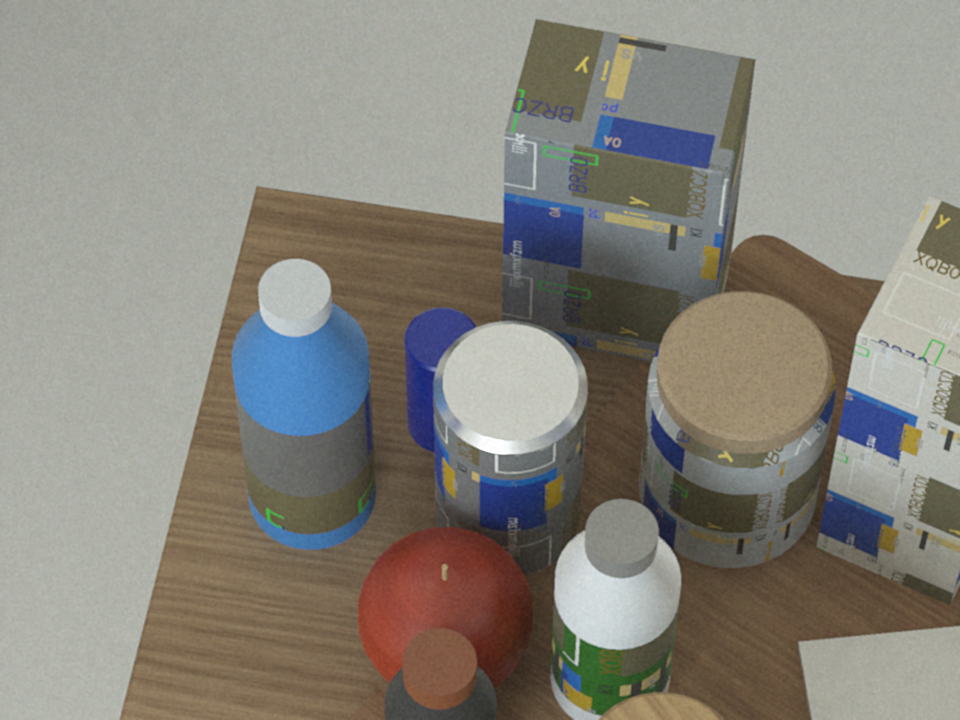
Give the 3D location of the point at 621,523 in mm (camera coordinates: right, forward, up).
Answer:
(58, 1358, -67)

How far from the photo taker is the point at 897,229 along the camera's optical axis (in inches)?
104.44

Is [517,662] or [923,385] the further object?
[517,662]

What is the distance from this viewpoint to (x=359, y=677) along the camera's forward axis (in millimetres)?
1476

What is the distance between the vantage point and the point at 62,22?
2756 mm

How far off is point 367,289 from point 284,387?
192mm

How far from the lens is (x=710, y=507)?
57.12 inches

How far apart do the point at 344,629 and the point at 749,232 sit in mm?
1216

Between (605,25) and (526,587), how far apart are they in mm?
1370

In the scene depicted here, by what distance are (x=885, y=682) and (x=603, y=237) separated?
0.234m

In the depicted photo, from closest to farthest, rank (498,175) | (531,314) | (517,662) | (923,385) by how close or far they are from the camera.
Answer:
(923,385) → (517,662) → (531,314) → (498,175)

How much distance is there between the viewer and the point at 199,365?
101.84 inches

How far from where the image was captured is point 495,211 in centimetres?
266.1

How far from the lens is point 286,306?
1368mm

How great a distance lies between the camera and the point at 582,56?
1444 mm

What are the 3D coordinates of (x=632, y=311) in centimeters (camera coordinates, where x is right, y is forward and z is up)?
(7.0, 152.4, 2.2)

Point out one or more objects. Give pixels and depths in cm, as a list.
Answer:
- can (511, 439): 139.7 cm
- box (620, 184): 143.7 cm

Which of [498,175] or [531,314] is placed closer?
[531,314]
